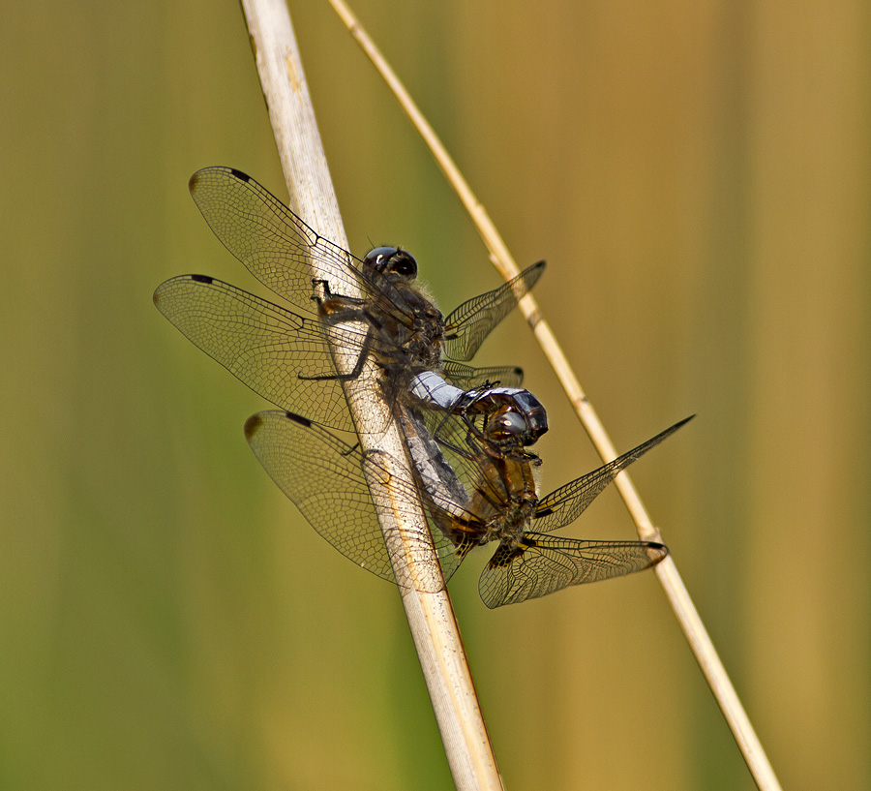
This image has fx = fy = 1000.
Can you tell how far the point at 273,257 is from the camera, in metres?
0.136
In this picture, how far from the camera is the point at 35,401, in metres?
0.158
Say whether the point at 74,1 sits closer to the lens than the point at 546,561 does. Answer yes or no.
No.
What's the camera depth reading for the mating dragonfly pair, in metres?
0.131
